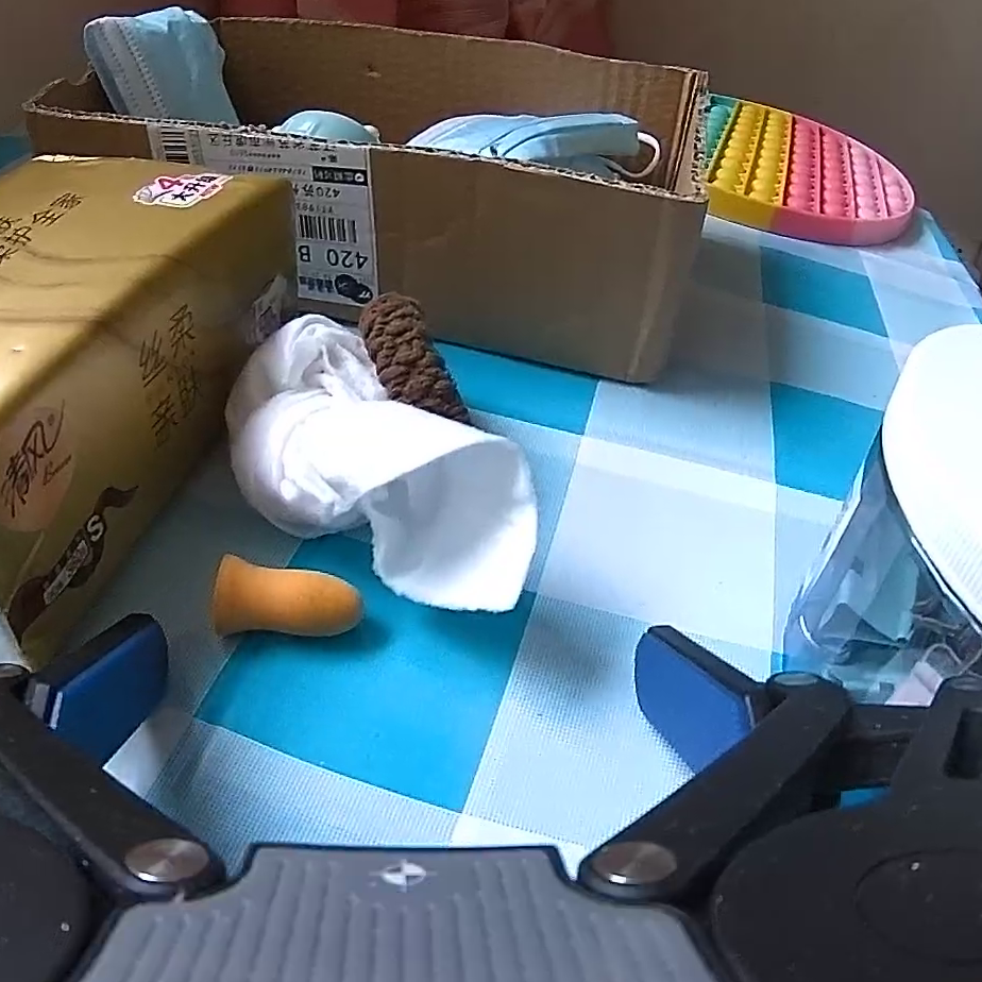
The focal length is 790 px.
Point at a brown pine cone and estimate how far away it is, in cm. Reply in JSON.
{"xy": [404, 354], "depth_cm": 17.8}
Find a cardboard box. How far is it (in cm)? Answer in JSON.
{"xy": [493, 232], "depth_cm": 21.5}
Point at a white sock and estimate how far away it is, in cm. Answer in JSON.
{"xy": [367, 463], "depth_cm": 15.3}
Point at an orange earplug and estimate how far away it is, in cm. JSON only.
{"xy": [282, 598], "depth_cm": 15.6}
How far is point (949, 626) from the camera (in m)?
0.107
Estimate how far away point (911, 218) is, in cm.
35.0
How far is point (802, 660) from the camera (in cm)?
15.2
